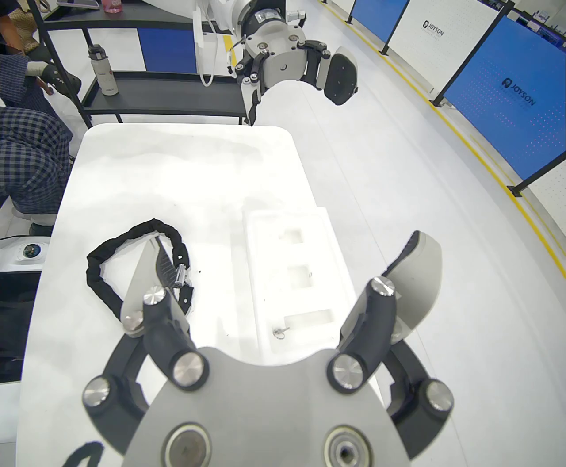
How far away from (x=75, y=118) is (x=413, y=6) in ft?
13.104

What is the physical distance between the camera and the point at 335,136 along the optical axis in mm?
1795

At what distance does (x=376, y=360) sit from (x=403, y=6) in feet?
14.093

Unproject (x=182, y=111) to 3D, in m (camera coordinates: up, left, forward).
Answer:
(0.549, 0.446, 0.991)

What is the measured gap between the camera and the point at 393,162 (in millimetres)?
1766

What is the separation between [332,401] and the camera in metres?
0.053

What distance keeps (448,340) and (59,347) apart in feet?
5.115

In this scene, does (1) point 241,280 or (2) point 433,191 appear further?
(2) point 433,191

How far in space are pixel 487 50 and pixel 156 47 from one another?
3.187m

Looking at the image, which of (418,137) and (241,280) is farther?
(418,137)

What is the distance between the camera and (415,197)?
159.7 centimetres

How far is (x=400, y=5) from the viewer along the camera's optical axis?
2579 millimetres

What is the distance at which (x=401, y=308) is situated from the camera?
2.96 inches

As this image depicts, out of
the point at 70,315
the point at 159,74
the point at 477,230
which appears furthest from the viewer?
the point at 477,230

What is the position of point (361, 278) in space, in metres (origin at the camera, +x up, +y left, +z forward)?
(-0.299, -0.487, 1.178)

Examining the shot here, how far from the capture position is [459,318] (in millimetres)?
1145

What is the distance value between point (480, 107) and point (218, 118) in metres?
2.826

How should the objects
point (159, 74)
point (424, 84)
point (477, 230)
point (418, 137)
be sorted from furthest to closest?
point (424, 84) → point (418, 137) → point (477, 230) → point (159, 74)

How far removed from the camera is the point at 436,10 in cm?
221.7

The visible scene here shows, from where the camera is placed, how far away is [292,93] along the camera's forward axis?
2013mm

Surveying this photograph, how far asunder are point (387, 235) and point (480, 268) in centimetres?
73.8

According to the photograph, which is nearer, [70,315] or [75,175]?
[70,315]

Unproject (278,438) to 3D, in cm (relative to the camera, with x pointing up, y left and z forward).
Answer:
(-5.0, -0.1, 4.6)
